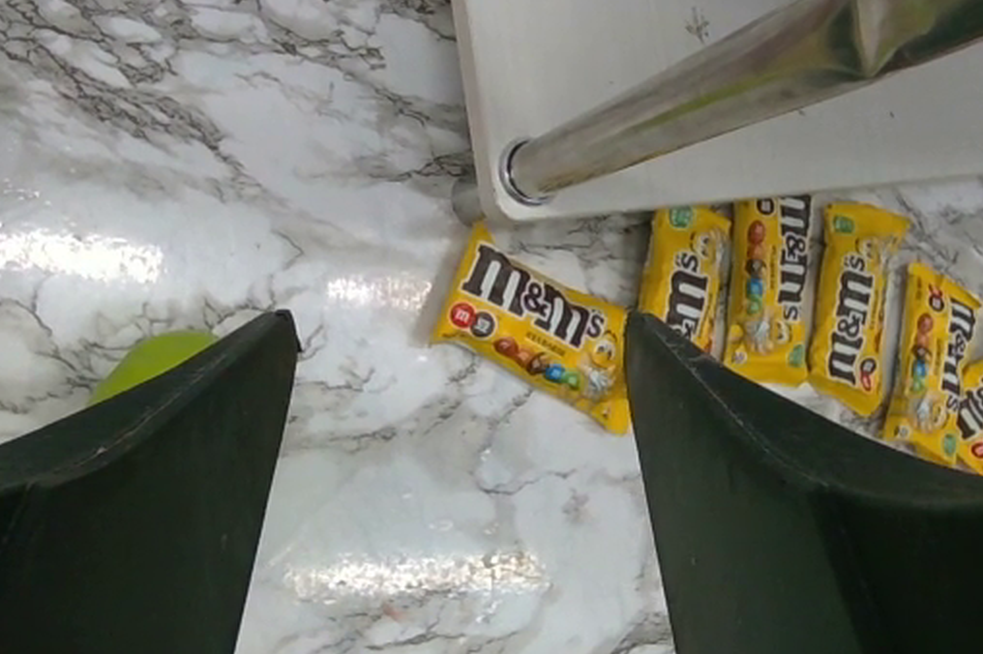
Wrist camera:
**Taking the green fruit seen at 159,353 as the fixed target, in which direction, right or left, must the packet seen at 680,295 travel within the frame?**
Left.

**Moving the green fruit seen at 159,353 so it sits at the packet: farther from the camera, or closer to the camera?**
Farther.

